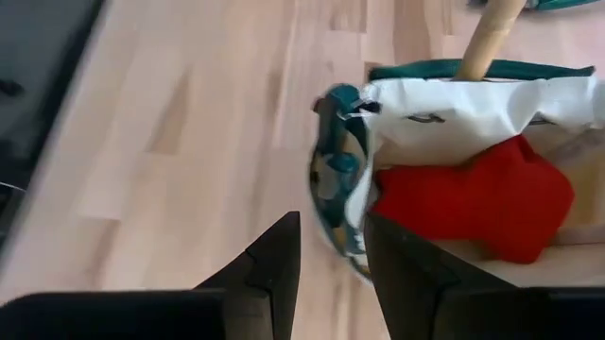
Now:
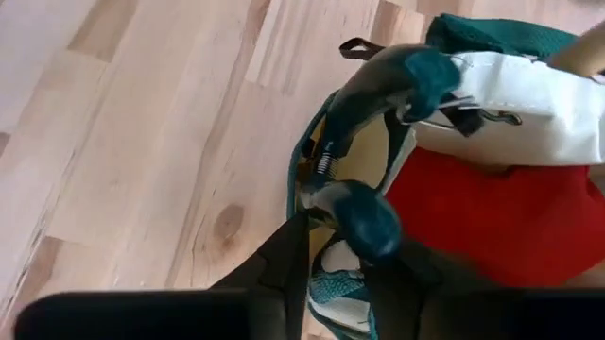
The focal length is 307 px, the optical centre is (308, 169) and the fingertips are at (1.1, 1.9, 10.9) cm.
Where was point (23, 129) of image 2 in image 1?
[126, 214]
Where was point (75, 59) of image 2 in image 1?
[152, 157]
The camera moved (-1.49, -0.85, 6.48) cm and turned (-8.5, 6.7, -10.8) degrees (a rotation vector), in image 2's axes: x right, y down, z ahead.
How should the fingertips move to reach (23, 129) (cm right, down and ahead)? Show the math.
Match in image 1: (126, 214)
Lens distortion: small
Corrected for the turn = (126, 214) rotated by (8.5, -6.7, 10.8) degrees = (73, 129)
Shift in x = 73 - 23 = 50 px
Pixels from centre = 73 - 308 = -235 px
Depth = (focal length · move right - pixels from centre · move ahead) / shift = (307 · (-1.49) - (-235) · 6.48) / 50 = (-457.43 - (-1522.8)) / 50 = 1065.37 / 50 = 21.3 cm
Right of the camera ≈ -20.1 cm
Down from the camera ≈ -2.8 cm
From the fingertips = (right, down, depth) - fingertips = (-20.1, -2.8, 21.3) - (1.1, 1.9, 10.9) = (-21.2, -4.7, 10.4) cm
Between the fingers? no
